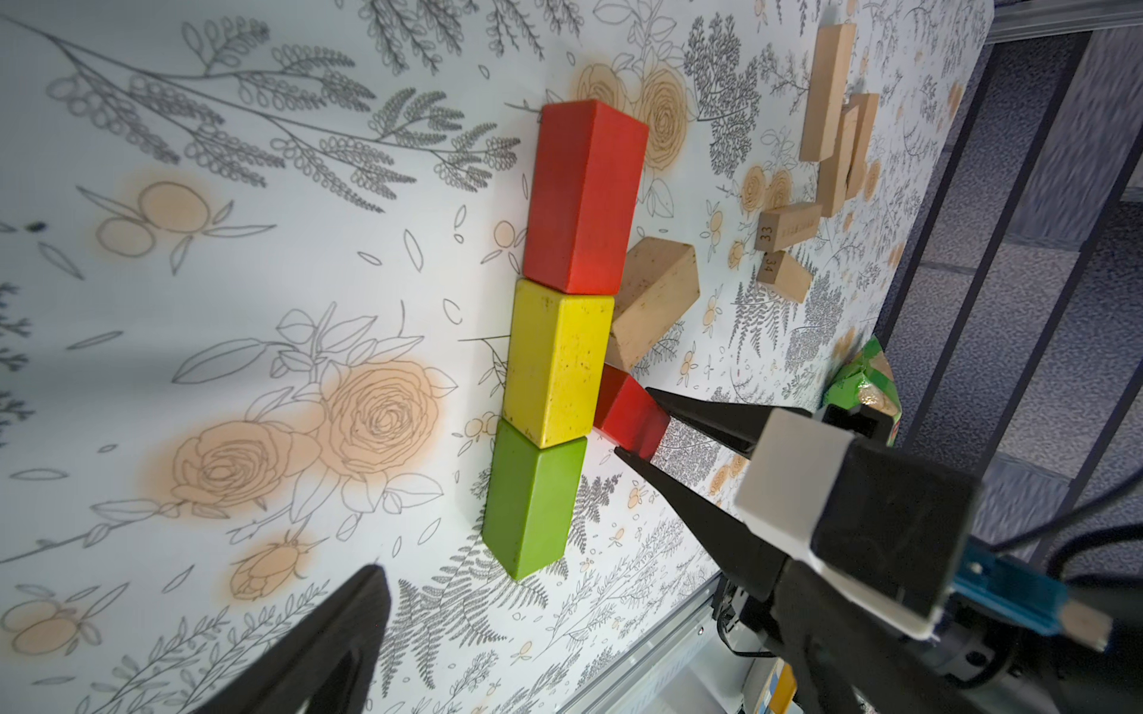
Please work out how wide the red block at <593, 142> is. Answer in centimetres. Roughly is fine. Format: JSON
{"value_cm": 4}
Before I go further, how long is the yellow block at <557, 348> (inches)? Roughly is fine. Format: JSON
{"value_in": 2}
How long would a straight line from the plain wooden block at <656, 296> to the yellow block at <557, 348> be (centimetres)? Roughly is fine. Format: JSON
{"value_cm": 6}
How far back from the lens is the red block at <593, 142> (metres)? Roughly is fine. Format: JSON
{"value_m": 0.13}
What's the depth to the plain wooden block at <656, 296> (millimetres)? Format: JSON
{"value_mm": 182}
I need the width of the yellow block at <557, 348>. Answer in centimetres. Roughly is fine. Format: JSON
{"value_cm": 4}
